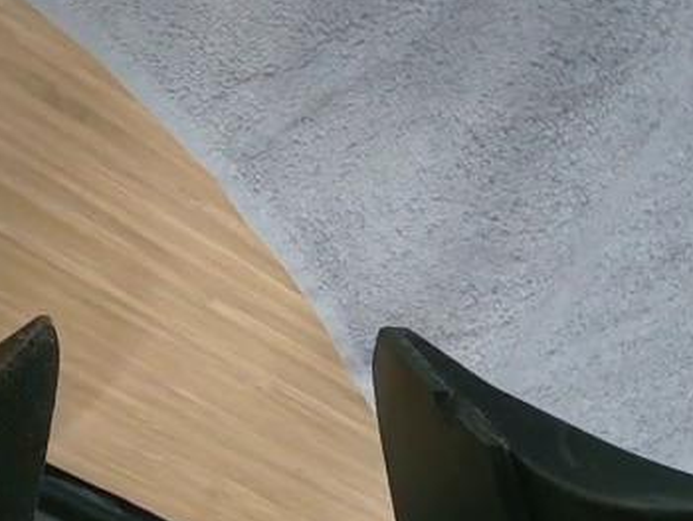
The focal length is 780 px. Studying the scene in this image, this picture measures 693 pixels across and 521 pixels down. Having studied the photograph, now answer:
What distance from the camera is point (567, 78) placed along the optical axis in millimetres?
194

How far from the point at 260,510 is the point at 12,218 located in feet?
0.524

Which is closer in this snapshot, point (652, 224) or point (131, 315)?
point (652, 224)

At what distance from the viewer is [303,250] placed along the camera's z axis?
0.229 metres

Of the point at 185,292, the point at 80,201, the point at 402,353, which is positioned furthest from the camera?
the point at 185,292

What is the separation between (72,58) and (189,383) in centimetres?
12.2

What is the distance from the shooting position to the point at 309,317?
0.246 m

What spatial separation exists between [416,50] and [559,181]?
0.054m

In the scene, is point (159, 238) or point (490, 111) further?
point (159, 238)

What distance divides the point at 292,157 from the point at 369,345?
7.4cm

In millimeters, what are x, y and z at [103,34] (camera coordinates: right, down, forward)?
(-60, -56, 186)

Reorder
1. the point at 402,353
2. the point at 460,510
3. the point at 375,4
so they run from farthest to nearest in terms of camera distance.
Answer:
the point at 375,4 > the point at 402,353 > the point at 460,510

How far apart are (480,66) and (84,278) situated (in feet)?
0.439

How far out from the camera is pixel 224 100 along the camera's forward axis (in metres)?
0.198

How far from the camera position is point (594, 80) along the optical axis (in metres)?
0.195

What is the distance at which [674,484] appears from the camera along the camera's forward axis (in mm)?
82

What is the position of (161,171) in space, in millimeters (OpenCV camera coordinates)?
(-52, -25, 212)

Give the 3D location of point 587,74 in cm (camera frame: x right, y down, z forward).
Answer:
(5.7, -4.5, 19.4)

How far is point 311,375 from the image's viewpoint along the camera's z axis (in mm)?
263

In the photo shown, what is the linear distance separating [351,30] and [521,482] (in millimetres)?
130

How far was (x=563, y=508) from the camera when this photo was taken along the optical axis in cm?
7.4

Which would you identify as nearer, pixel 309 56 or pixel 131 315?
pixel 309 56

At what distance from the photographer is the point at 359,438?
283 mm
